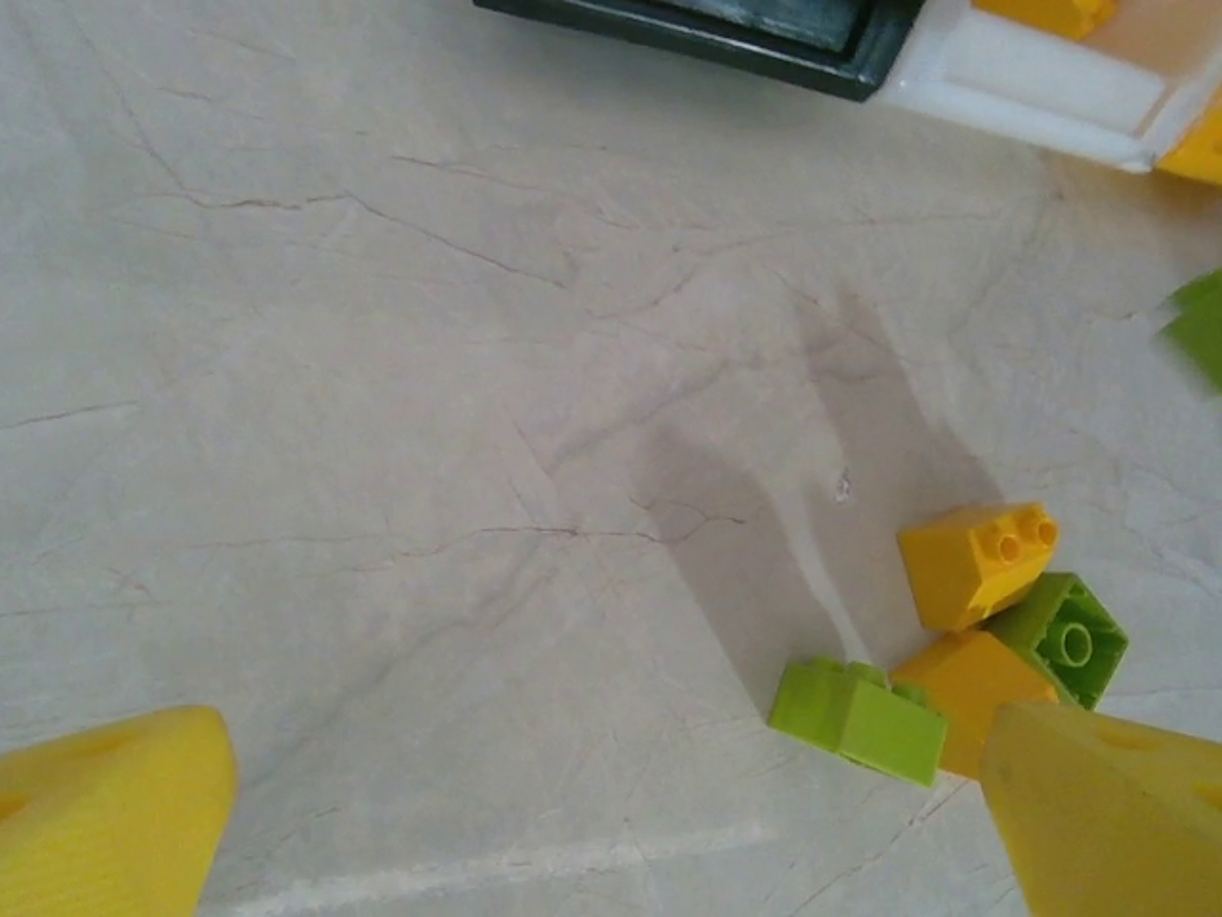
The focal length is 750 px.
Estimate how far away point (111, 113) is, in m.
0.171
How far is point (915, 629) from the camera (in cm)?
23.4
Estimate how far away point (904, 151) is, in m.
0.259
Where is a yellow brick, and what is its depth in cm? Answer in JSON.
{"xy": [974, 562], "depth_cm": 21.0}
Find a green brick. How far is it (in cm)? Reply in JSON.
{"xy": [842, 707], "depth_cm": 19.0}
